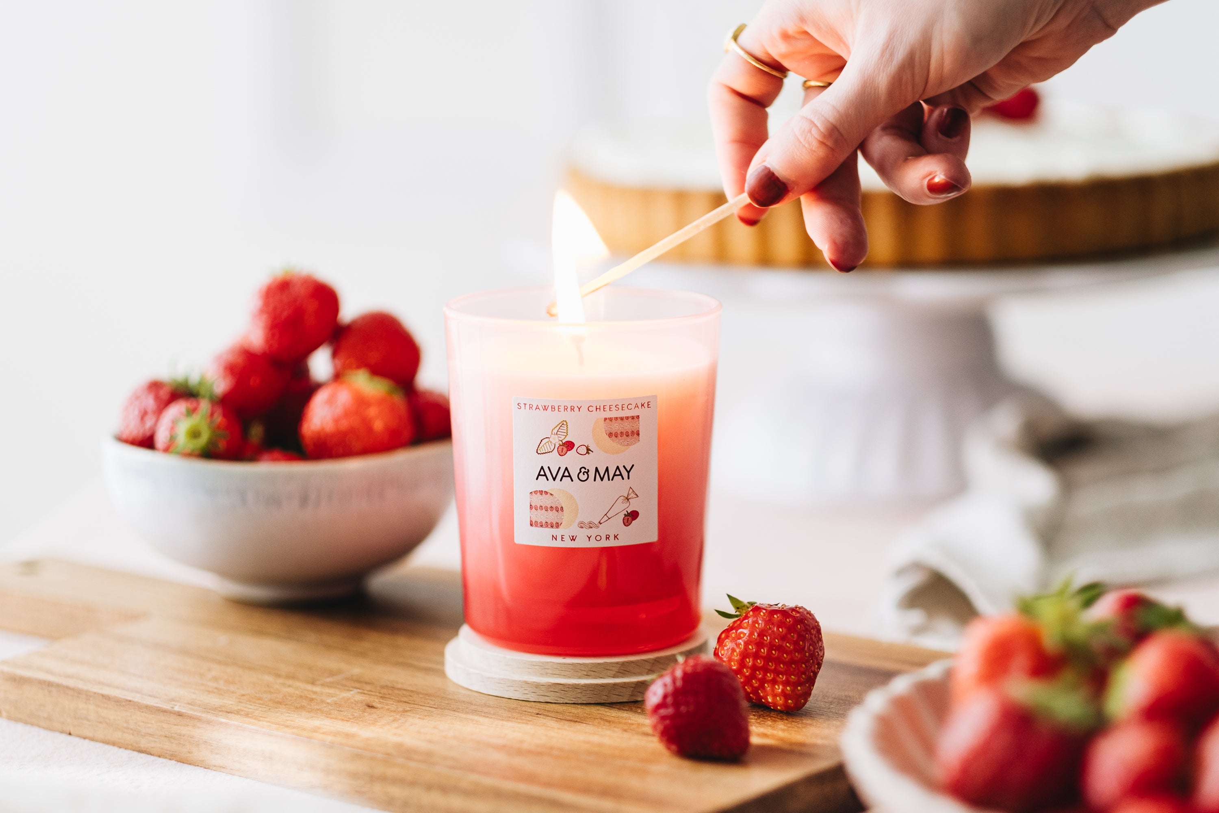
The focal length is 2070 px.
So how far away from us is the bowl of strawberries at (288,451) in this picture?
Answer: ~75 cm.
Tell me the distance from the viewpoint to the white ceramic bowl at (283,513).
Answer: ~72 cm.
What is the distance between the camera and the wooden coaster?
Answer: ~65 cm.
